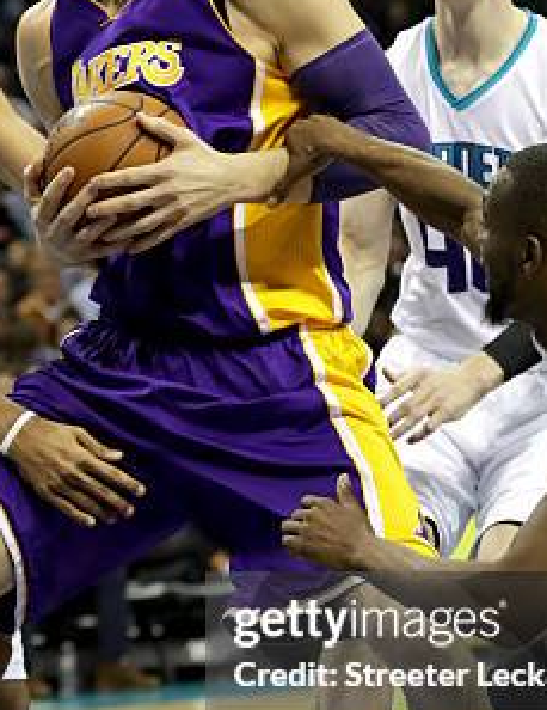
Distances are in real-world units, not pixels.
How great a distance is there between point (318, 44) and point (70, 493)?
952mm

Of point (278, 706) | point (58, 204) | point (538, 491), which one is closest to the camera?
point (58, 204)

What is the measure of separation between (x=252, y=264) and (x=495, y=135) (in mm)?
1208

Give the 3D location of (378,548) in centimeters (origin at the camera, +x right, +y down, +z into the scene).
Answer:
(17, 31, 417)

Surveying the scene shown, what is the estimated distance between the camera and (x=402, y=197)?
4814 millimetres

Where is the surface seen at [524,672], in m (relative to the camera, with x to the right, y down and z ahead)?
(0.41, 0.53, 4.31)

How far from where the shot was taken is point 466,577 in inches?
165

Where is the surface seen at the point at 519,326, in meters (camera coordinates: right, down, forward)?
(0.50, -0.06, 5.28)

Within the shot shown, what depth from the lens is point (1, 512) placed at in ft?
15.0

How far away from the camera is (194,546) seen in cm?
1257

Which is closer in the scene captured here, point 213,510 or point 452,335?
point 213,510

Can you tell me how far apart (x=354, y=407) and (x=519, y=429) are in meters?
0.95

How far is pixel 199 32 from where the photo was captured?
190 inches

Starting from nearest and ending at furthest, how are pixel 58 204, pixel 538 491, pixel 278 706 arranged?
pixel 58 204
pixel 538 491
pixel 278 706

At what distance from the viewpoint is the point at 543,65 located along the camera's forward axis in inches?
230

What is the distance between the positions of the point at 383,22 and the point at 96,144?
1489 cm

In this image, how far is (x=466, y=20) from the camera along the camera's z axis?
594 centimetres

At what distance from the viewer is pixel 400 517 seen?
4671 mm

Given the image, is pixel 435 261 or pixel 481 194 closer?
pixel 481 194

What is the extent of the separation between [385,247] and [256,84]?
1.30 meters

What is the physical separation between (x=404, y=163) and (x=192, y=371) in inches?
21.3

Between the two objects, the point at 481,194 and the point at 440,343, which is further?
the point at 440,343

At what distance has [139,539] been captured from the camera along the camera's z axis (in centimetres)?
473
